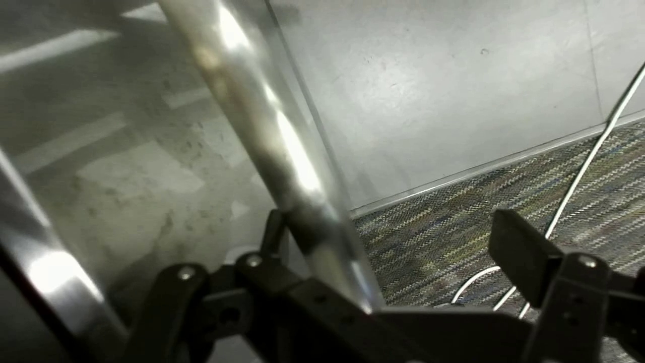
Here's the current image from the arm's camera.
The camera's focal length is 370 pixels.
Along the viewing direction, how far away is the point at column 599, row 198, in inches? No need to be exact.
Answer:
Approx. 39 in
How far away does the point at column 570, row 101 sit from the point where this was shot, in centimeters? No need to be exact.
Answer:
Approx. 89 cm
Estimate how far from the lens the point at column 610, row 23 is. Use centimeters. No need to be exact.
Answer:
Approx. 83 cm
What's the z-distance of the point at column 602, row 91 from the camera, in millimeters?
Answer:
Approx. 887 mm
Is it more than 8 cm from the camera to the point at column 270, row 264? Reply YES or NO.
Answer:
YES
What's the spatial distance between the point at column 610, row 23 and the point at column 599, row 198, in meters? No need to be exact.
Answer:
Approx. 0.44 m
